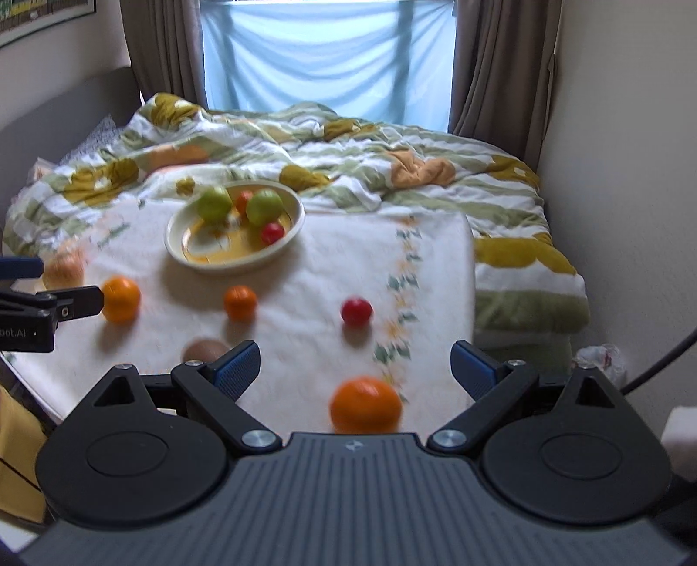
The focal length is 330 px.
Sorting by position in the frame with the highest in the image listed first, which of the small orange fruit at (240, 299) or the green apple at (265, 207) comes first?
the green apple
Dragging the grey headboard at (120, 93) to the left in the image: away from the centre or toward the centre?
away from the centre
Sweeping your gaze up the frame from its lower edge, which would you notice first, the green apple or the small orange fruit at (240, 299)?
the small orange fruit
